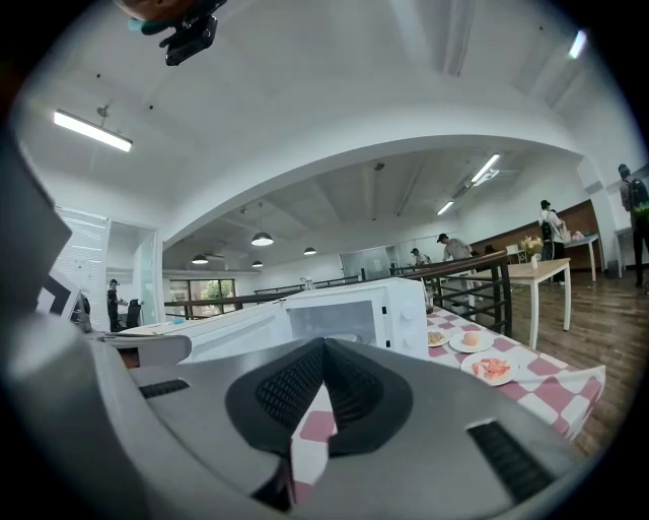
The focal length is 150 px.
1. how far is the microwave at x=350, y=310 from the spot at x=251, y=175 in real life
5.8 ft
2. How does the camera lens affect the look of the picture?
The wide fisheye view bends straight lines and leaves the corners dark.
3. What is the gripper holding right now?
The gripper doesn't appear to be holding anything.
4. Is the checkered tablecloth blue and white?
No, it's pinkish red and white.
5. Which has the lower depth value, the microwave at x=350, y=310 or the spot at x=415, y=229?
The microwave at x=350, y=310
